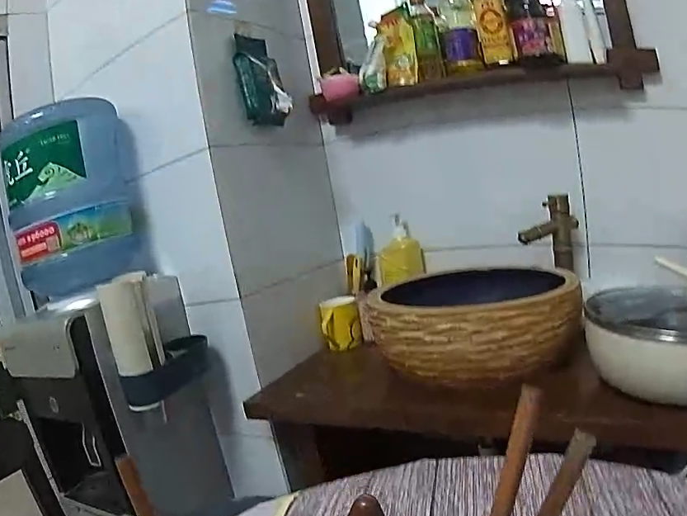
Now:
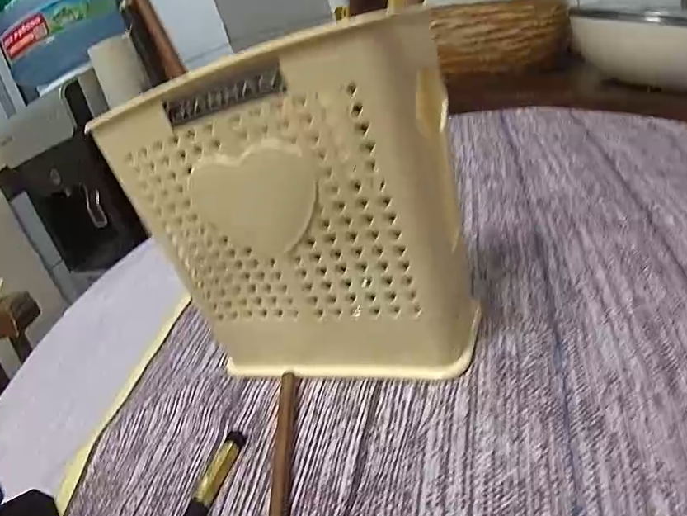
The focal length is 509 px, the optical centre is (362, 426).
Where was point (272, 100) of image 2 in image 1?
out of view
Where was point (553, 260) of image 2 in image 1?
out of view
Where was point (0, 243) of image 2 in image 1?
out of view
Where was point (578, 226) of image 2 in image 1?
out of view
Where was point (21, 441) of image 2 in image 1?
out of view
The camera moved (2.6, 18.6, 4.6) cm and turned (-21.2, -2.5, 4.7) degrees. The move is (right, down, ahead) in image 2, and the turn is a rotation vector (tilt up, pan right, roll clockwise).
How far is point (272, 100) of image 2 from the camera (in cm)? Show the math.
Same point in image 1: out of view, so can't triangulate
Depth ≈ 14.3 cm
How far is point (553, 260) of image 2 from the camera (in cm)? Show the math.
Same point in image 1: out of view, so can't triangulate
Depth ≈ 26.9 cm
